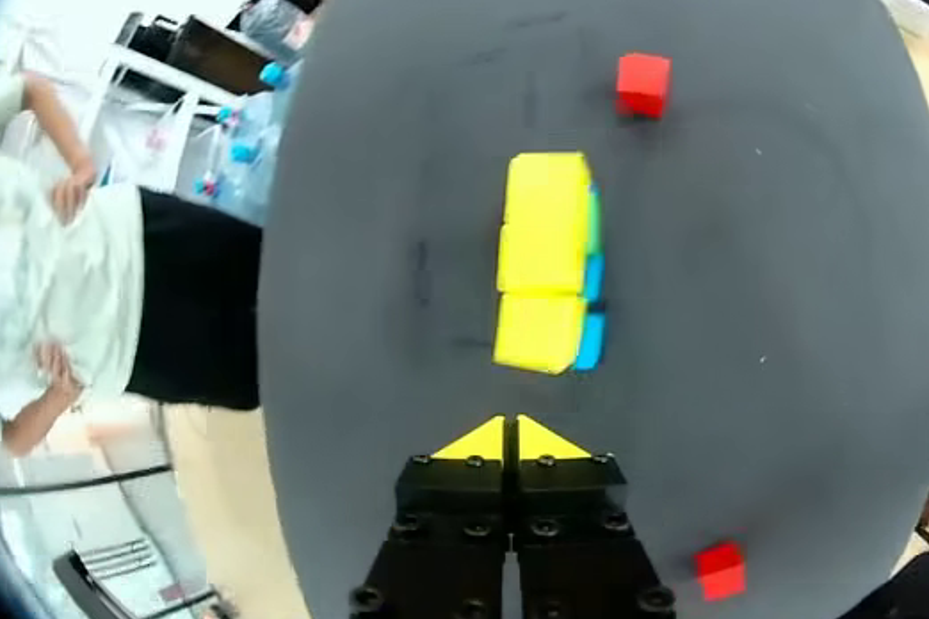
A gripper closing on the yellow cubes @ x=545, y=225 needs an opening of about 35 mm.
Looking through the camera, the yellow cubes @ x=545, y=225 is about 156 mm away.
